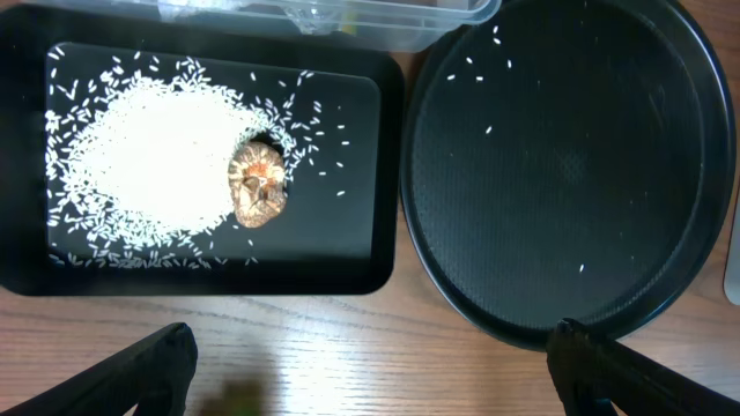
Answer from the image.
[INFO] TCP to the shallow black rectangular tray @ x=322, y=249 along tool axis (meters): 0.20
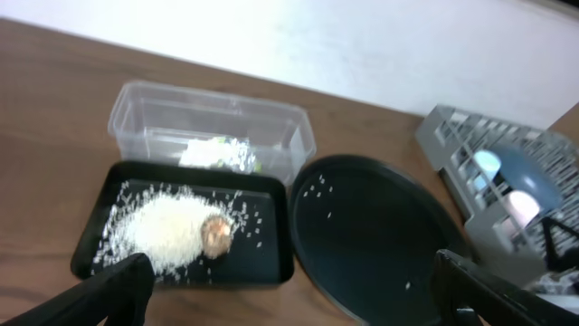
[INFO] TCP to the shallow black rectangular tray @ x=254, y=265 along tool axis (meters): 0.25
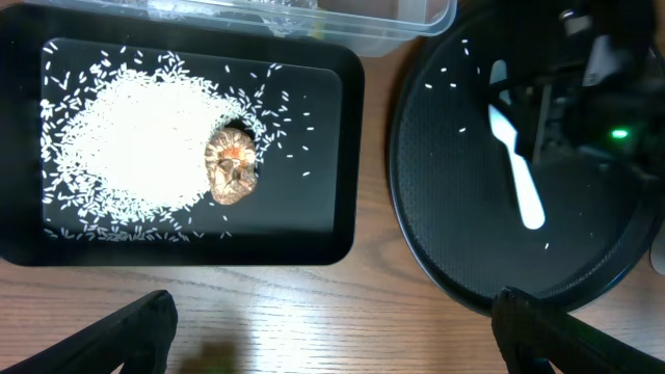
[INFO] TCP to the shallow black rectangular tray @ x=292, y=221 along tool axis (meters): 0.20
